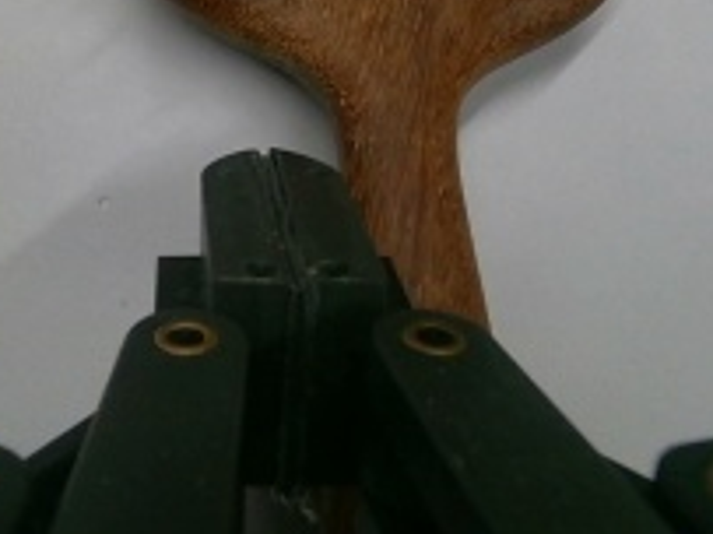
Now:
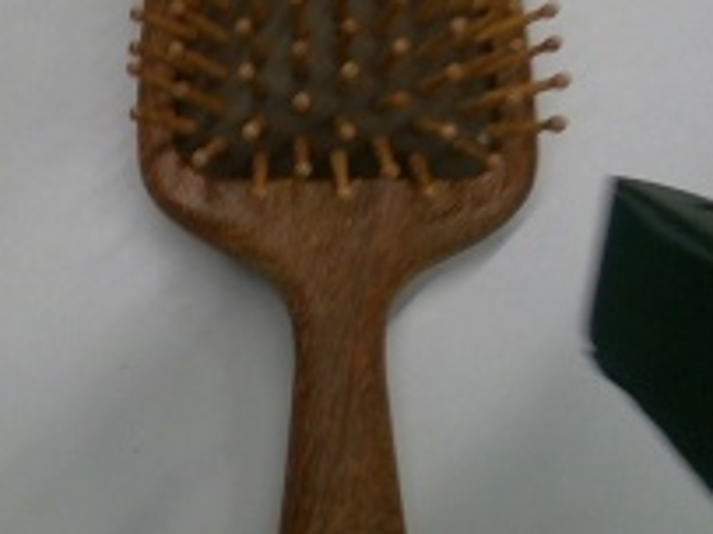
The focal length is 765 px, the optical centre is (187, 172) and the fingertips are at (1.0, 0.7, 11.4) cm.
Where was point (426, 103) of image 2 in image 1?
out of view
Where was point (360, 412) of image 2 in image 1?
[437, 223]
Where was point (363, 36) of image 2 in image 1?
out of view
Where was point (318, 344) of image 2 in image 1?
[377, 140]
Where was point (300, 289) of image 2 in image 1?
[349, 74]
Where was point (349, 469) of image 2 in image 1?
[428, 293]
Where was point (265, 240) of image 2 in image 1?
[299, 16]
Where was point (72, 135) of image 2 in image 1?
out of view
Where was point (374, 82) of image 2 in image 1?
out of view
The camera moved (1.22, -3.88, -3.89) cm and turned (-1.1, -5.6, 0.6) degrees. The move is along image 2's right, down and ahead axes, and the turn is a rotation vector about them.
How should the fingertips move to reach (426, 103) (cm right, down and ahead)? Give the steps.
Same point in image 1: out of view, so can't triangulate
Depth by eye ≈ 14.9 cm
Right of the camera = (x - centre x) · depth / focal length = (426 - 187) · 14.9 / 765 = 4.7 cm
Down from the camera = (y - centre y) · depth / focal length = (103 - 172) · 14.9 / 765 = -1.3 cm
From the fingertips = (right, down, depth) - fingertips = (4.7, -1.3, 14.9) - (1.0, 0.7, 11.4) = (3.7, -2.0, 3.5) cm
Between the fingers? no
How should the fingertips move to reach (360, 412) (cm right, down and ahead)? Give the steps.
Same point in image 1: (437, 223)
Lens distortion: small
Corrected for the turn = (437, 223) rotated by (1.1, 5.6, -0.6) degrees = (523, 207)
Disparity in y = 207 - 412 = -205 px
Pixels from centre = 207 - 172 = 35 px
Depth = (focal length · move down - pixels from centre · move ahead) / disparity = (765 · (-3.88) - 35 · (-3.89)) / (-205) = (-2968.2 - (-136.15)) / (-205) = -2832.05 / (-205) = 13.8 cm
Right of the camera = (x - centre x) · depth / focal length = (360 - 187) · 13.8 / 765 = 3.1 cm
Down from the camera = (y - centre y) · depth / focal length = (412 - 172) · 13.8 / 765 = 4.3 cm
From the fingertips = (right, down, depth) - fingertips = (3.1, 4.3, 13.8) - (1.0, 0.7, 11.4) = (2.1, 3.6, 2.4) cm
Between the fingers? no
